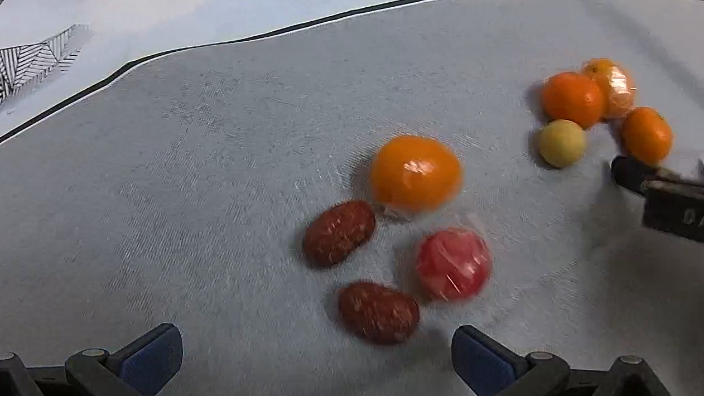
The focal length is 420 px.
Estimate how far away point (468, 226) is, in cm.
18.2
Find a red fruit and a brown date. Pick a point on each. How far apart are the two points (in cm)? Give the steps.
Red fruit: at (454, 262), depth ≈ 15.5 cm
Brown date: at (376, 313), depth ≈ 15.5 cm
Offset in the image plane ≈ 3.6 cm
Depth offset = 15.5 - 15.5 = 0.0 cm
Distance = √(offset in the image plane² + depth offset²) = √(3.6² + 0.0²) = 3.6 cm
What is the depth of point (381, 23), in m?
0.242
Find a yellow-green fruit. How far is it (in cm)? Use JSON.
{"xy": [562, 139], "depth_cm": 18.8}
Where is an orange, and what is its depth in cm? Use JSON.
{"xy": [572, 96], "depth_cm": 19.4}
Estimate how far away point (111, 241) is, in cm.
17.6
